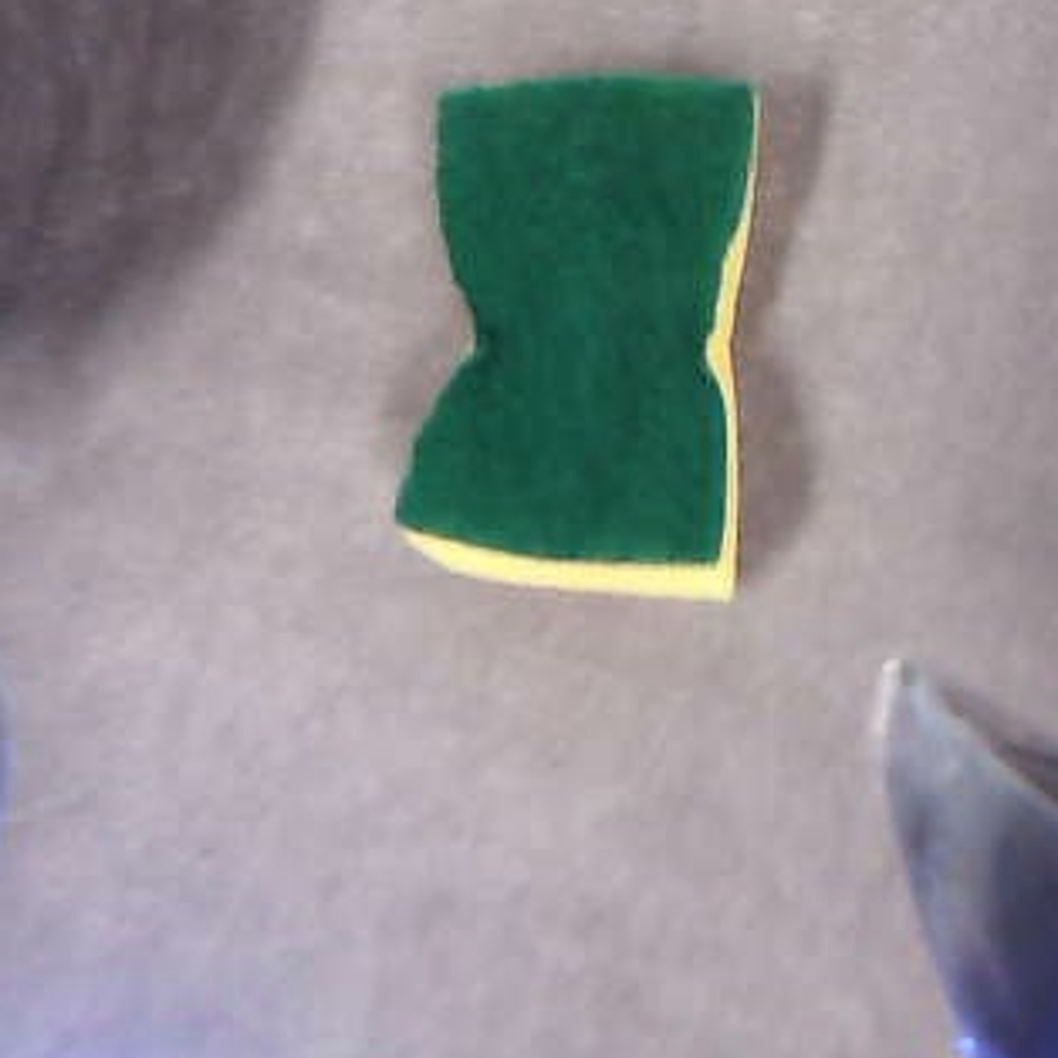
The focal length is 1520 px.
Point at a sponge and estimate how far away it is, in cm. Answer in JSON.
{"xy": [576, 451], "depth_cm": 29.3}
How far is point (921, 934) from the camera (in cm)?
8.7
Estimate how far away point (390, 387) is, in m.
0.35
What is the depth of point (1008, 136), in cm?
31.3
